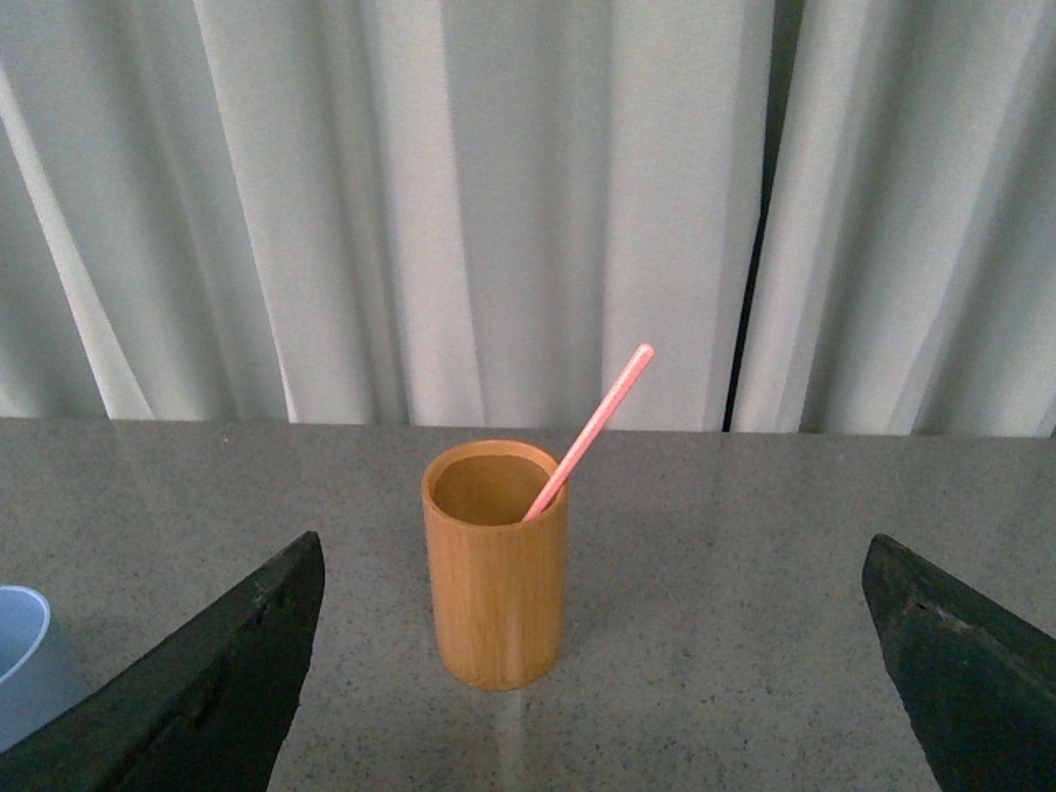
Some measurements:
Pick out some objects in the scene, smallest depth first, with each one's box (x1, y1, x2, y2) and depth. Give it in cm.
light blue cup: [0, 586, 87, 752], 30.1 cm
pink stick: [523, 343, 653, 521], 31.8 cm
orange cup: [422, 439, 568, 690], 34.0 cm
white curtain: [0, 0, 1056, 436], 53.6 cm

